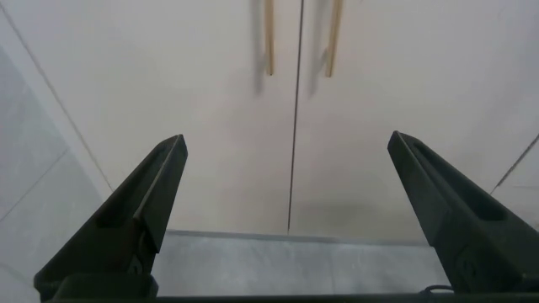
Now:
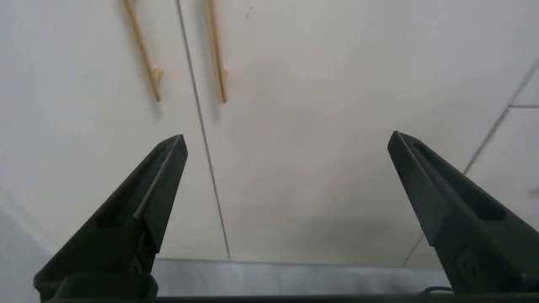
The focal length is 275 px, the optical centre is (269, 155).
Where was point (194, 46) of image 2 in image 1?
[312, 29]
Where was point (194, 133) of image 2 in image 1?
[289, 106]
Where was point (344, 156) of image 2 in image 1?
[415, 129]
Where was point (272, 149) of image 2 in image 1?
[353, 122]
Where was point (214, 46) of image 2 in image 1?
[335, 28]
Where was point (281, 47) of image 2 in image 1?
[384, 31]
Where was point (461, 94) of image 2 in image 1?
[528, 73]
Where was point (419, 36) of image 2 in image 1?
[501, 22]
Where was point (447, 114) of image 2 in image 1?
[512, 91]
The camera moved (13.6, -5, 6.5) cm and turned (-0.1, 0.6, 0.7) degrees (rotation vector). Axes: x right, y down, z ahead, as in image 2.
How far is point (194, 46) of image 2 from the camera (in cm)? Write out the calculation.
Match in image 1: (312, 29)
Lens distortion: small
Corrected for the turn = (312, 29) rotated by (0.1, -0.6, -0.7) degrees = (308, 28)
Shift in x = 308 - 194 = 114 px
Pixels from centre = 308 - 269 = 39 px
Depth = (focal length * move right - pixels from centre * move ahead) / shift = (275 * 13.6 - 39 * 6.5) / 114 = (3740 - 253.5) / 114 = 3486.5 / 114 = 30.6 cm
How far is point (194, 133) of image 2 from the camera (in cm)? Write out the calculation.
Match in image 1: (289, 106)
Lens distortion: small
Corrected for the turn = (289, 106) rotated by (0.1, -0.6, -0.7) degrees = (286, 105)
Shift in x = 286 - 194 = 92 px
Pixels from centre = 286 - 269 = 17 px
Depth = (focal length * move right - pixels from centre * move ahead) / shift = (275 * 13.6 - 17 * 6.5) / 92 = (3740 - 110.5) / 92 = 3629.5 / 92 = 39.5 cm
